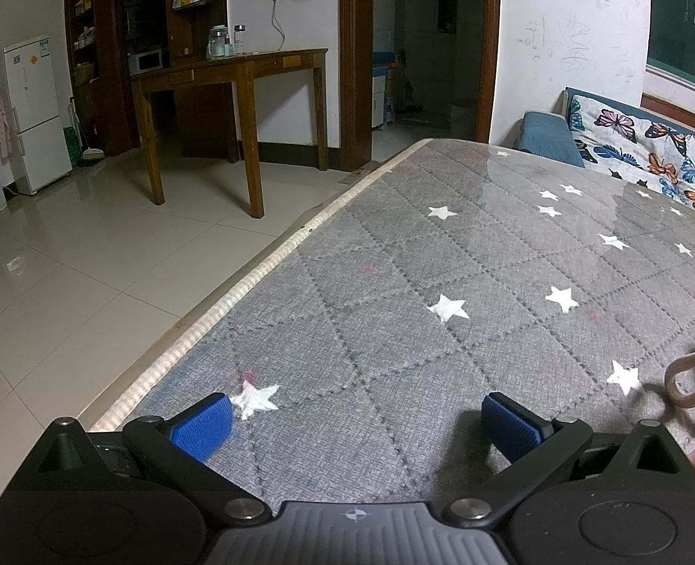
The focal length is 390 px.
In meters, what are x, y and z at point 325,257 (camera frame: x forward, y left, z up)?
(0.245, 0.014, 0.015)

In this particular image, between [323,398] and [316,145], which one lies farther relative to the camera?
[316,145]

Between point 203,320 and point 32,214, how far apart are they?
9.566 feet

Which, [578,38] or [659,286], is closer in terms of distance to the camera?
[659,286]

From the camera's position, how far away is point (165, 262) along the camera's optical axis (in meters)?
1.48

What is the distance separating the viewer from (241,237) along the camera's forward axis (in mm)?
1624

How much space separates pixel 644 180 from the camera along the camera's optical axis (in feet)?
4.03

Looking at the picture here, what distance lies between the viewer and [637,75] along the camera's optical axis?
4.230ft

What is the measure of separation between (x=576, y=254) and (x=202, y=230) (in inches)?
65.91

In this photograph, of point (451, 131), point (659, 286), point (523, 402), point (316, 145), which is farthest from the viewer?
point (451, 131)

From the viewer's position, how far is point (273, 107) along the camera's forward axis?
7.222 ft

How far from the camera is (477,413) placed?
147 mm

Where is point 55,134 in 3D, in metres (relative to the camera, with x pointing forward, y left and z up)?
(2.305, 2.350, 1.242)

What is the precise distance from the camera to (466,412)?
0.486 feet

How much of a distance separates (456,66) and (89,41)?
334.0 centimetres

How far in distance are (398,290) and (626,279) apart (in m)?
0.17

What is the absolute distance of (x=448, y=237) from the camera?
0.27m

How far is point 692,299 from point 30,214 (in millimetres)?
3178

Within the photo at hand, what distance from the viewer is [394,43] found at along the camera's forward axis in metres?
3.56

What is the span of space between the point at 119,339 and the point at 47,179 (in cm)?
234.2

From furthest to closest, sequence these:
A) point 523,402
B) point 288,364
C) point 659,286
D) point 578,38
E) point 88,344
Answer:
point 578,38, point 88,344, point 659,286, point 288,364, point 523,402

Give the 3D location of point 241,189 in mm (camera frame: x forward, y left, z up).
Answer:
(2064, 589, 522)

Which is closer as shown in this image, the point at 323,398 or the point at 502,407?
the point at 502,407
